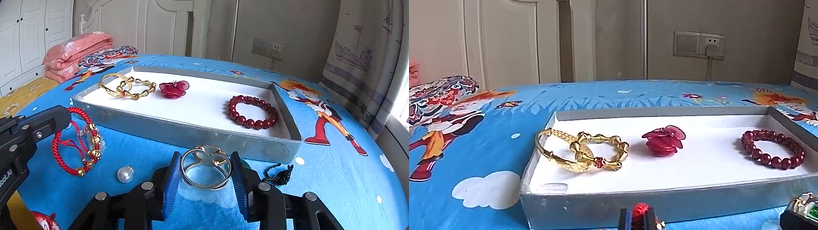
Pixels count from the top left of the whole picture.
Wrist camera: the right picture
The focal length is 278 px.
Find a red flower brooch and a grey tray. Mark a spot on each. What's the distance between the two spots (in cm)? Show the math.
Red flower brooch: at (663, 142), depth: about 27.4 cm
Grey tray: at (684, 203), depth: about 18.8 cm
Gap across the image: about 4.5 cm
Depth gap = 27.4 - 18.8 = 8.6 cm
Straight-line distance = sqrt(gap across the image^2 + depth gap^2) = sqrt(4.5^2 + 8.6^2) = 9.7 cm
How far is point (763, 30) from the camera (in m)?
0.820
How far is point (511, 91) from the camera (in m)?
0.494
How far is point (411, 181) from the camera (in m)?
0.228
